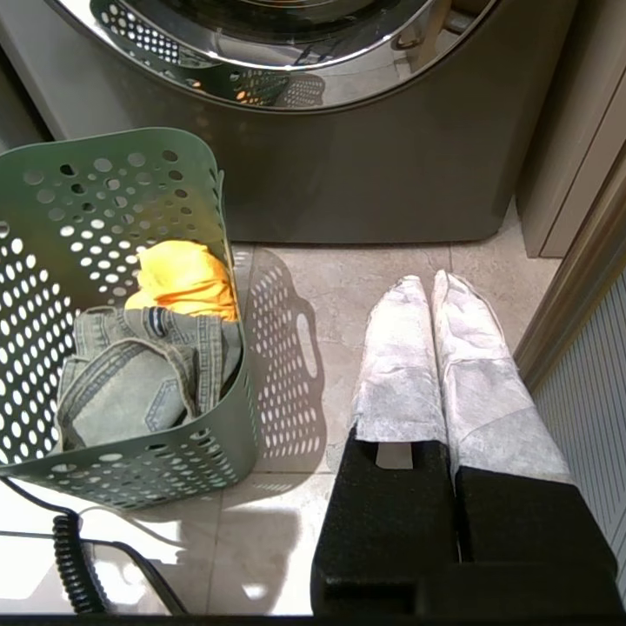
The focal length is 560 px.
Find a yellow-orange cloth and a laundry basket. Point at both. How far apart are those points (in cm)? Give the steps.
Yellow-orange cloth: pixel (184, 275), depth ≈ 75.8 cm
Laundry basket: pixel (69, 203), depth ≈ 69.9 cm
Difference in the image plane ≈ 15.3 cm
Depth difference = 75.8 − 69.9 = 5.9 cm
Distance = √(difference in the image plane² + depth difference²) = √(15.3² + 5.9²) = 16.4 cm
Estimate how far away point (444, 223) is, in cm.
90.0
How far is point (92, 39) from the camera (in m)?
0.624
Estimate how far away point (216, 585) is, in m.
0.677
